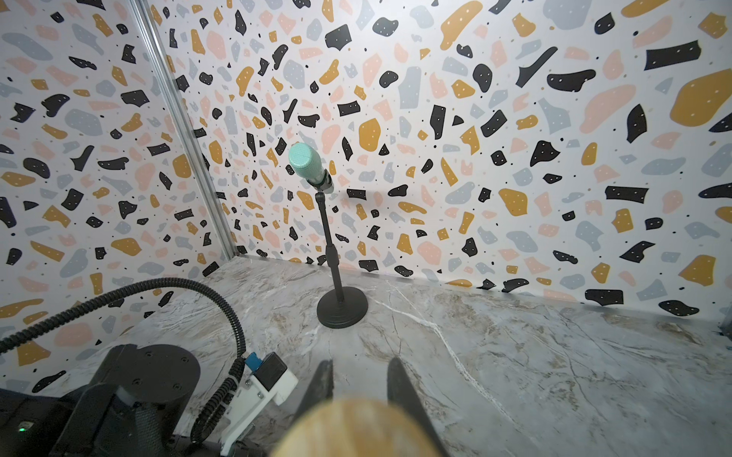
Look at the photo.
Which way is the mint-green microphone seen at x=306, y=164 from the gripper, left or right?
left
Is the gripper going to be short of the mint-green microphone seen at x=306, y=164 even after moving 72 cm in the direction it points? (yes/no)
No.
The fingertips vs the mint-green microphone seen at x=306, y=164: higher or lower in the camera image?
Lower.
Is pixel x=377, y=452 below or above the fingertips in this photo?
Below.
